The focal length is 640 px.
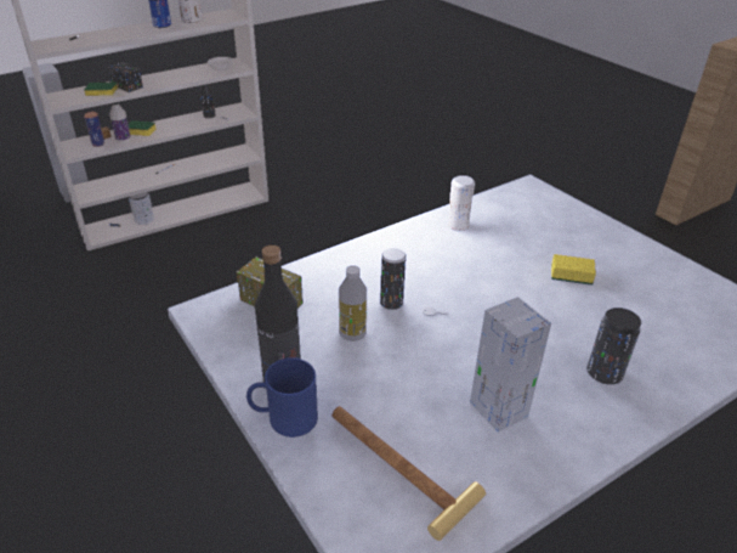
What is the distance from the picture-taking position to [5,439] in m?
1.906

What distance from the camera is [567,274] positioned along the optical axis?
1477 mm

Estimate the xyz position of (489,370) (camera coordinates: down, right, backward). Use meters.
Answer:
(0.158, 0.203, -1.101)

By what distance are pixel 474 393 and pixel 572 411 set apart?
18.0 centimetres

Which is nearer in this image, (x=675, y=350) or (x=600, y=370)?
(x=600, y=370)

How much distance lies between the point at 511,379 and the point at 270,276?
1.413ft

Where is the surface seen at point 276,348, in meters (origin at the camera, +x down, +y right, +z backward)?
(0.127, -0.164, -1.128)

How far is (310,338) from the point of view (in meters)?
1.321

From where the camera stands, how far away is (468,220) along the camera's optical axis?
163.6 centimetres

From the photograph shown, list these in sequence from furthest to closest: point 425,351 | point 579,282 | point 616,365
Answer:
point 579,282
point 425,351
point 616,365

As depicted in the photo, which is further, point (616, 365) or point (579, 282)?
point (579, 282)

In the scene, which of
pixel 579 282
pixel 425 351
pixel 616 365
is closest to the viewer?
pixel 616 365

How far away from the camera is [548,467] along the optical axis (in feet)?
3.567

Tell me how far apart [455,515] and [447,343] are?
40.6cm

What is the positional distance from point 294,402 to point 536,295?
64.6cm

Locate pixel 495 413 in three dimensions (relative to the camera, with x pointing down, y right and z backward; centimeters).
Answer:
(23.6, 21.8, -112.7)

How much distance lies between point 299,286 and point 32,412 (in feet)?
3.948

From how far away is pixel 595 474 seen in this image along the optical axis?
107.9cm

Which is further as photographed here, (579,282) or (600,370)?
(579,282)

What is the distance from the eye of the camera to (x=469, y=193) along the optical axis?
5.195 ft

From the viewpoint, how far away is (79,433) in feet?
6.345

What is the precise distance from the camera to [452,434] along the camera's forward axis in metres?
1.135

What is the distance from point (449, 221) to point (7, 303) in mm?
1821
